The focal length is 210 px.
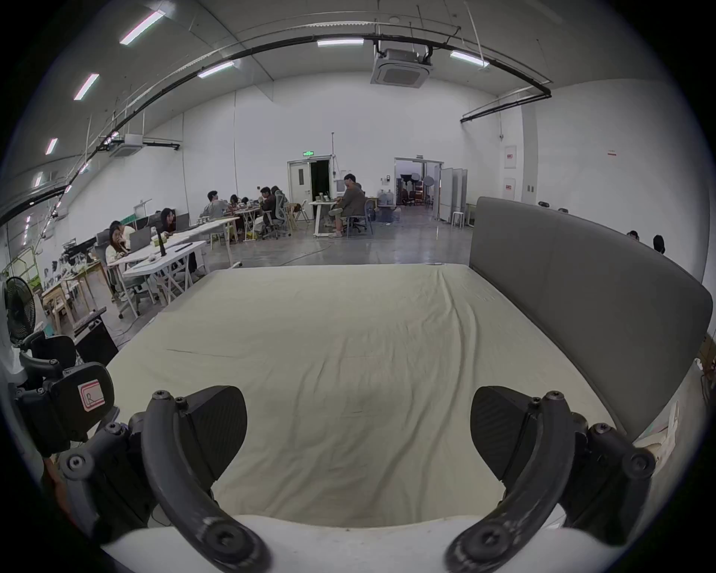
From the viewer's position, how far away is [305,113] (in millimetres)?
5245

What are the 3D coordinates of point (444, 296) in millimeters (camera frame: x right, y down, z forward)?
(440, 47, 1018)

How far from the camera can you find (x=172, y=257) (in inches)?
39.41

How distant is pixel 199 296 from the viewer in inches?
41.23

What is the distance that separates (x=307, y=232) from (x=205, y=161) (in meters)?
5.495

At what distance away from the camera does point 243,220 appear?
4.806 m

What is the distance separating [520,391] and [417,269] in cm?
98.6

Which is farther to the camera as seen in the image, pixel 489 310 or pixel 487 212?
pixel 487 212

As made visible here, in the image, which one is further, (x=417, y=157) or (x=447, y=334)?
(x=417, y=157)

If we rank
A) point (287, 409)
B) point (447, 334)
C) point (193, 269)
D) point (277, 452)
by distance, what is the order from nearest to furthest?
point (277, 452) < point (287, 409) < point (447, 334) < point (193, 269)

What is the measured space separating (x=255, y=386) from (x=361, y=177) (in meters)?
6.930

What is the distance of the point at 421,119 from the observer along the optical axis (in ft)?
17.733

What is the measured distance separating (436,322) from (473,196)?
7.682 meters

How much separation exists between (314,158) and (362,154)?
1.529m

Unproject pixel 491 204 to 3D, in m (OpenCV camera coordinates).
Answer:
(0.801, -0.491, 1.046)

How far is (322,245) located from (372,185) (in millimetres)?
3744

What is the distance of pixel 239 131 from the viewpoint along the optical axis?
5.279m

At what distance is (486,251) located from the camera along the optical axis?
1.151 metres

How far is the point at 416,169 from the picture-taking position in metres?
6.808

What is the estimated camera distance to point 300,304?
0.980 m

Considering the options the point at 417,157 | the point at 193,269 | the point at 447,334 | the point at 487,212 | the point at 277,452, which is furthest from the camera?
the point at 417,157

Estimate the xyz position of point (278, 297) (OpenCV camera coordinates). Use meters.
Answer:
(-0.408, 0.054, 1.039)

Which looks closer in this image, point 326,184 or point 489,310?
point 489,310
